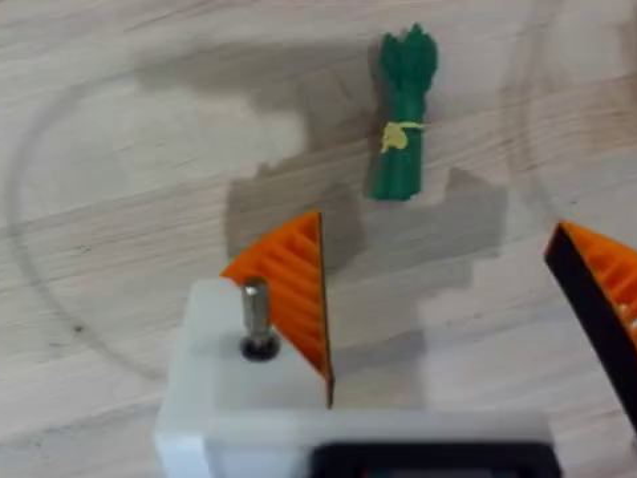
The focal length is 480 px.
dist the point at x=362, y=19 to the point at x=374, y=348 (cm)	22
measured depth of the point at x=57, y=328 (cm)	31
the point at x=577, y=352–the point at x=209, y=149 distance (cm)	29
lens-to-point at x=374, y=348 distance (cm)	33
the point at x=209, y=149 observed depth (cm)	31
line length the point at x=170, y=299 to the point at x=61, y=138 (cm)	12
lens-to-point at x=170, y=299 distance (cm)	32
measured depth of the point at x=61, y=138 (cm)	30
